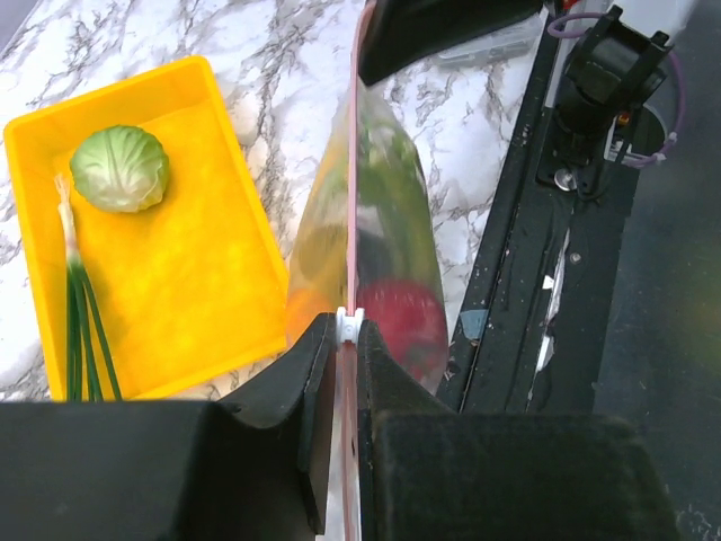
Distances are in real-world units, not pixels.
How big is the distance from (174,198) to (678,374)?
1.957ft

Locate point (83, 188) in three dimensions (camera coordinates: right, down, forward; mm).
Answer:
(-298, -93, 466)

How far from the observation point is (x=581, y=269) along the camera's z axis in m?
0.491

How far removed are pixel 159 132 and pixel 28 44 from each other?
0.263 m

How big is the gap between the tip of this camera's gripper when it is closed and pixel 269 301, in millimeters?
355

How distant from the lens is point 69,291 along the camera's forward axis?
18.27 inches

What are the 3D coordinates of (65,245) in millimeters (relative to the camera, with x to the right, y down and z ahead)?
(-340, -35, 498)

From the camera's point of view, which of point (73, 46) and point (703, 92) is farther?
point (73, 46)

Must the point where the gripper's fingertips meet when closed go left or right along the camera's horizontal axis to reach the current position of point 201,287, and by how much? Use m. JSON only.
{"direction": "left", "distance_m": 0.178}

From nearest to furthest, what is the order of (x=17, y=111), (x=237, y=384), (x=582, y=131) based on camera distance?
(x=237, y=384)
(x=582, y=131)
(x=17, y=111)

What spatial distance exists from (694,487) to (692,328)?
0.518ft

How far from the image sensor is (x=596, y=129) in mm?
511

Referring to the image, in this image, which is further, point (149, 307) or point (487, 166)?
point (487, 166)

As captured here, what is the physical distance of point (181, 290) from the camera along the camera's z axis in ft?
1.637

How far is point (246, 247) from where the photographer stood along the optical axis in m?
0.511

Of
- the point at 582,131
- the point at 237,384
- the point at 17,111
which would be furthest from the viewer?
the point at 17,111

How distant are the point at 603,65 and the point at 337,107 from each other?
0.305m

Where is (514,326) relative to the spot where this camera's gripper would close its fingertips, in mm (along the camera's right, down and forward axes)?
(170, 36, 329)

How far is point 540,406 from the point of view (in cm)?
45.0

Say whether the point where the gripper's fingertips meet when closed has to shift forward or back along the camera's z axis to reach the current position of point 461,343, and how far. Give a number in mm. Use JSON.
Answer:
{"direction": "forward", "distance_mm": 329}

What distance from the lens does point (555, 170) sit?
0.525m

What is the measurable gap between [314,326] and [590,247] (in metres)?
0.461

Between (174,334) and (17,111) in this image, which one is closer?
(174,334)

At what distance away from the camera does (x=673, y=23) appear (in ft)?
1.258

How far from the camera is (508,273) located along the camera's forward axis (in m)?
0.497

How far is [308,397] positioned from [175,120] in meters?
0.582

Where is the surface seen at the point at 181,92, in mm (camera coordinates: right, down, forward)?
(-228, -230, 550)
